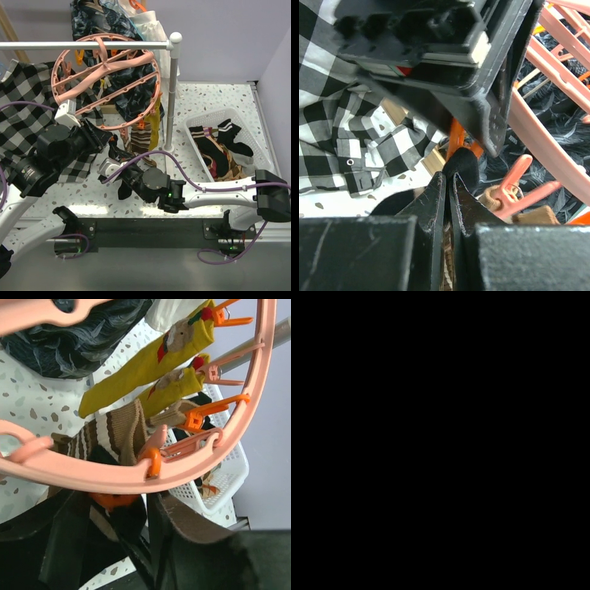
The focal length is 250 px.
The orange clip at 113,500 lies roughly 0.5 inches from the fingertips.
